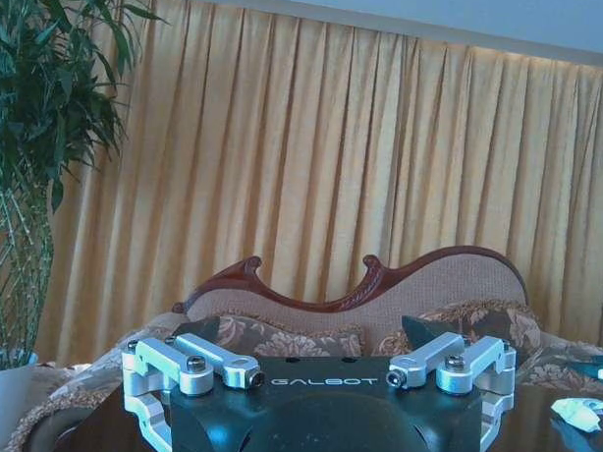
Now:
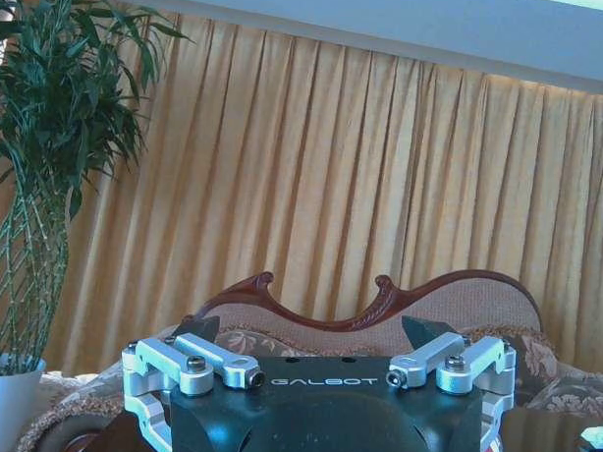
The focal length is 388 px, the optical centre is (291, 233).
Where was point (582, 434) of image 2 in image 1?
[553, 406]
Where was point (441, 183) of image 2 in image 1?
[427, 160]
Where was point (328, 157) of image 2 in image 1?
[313, 138]
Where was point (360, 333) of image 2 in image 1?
[350, 313]
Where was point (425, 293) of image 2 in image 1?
[413, 270]
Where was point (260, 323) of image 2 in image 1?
[250, 308]
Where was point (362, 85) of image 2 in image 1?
[345, 63]
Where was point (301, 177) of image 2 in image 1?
[286, 159]
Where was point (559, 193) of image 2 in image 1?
[544, 165]
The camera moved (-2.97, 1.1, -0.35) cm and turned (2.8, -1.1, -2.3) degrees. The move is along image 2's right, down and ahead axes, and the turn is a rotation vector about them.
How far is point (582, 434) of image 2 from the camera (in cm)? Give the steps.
In image 1: (553, 406)
Lens distortion: small
Corrected for the turn = (553, 406) rotated by (-2.8, 1.1, 2.3) degrees = (563, 443)
Parallax in x = 563 − 582 = -19 px
Pixels from centre = 563 − 291 = 272 px
Depth = (focal length × move right − pixels from centre × move ahead) ÷ parallax = (388 × (-2.97) − 272 × (-0.35)) ÷ (-19) = (-1152.36 − (-95.2)) ÷ (-19) = -1057.16 ÷ (-19) = 55.6 cm
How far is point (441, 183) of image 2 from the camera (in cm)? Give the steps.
In image 1: (427, 160)
Lens distortion: small
Corrected for the turn = (427, 160) rotated by (-2.8, 1.1, 2.3) degrees = (437, 185)
Parallax in x = 437 − 441 = -4 px, too small to triangulate
Depth ≈ 246.7 cm
